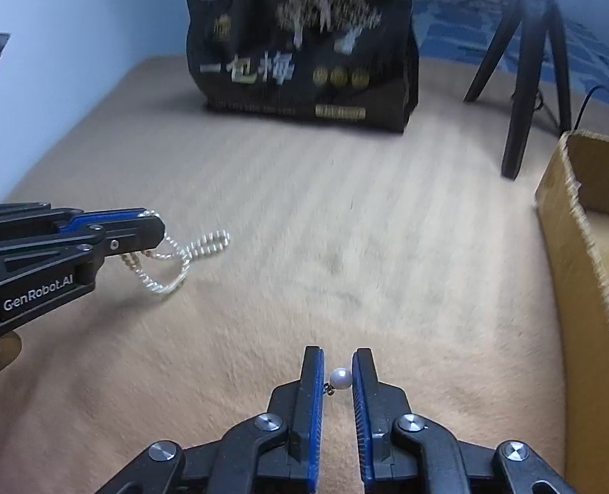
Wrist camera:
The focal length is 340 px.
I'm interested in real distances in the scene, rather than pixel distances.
[INFO] spatial distance pixel (564,142) to pixel (74,432): 35.9 centimetres
[INFO] farther item, pixel (454,461) vs pixel (295,237): pixel (295,237)
[INFO] camera distance pixel (93,36) minus pixel (74,432): 26.5 centimetres
[INFO] depth of pixel (564,142): 16.0 centimetres
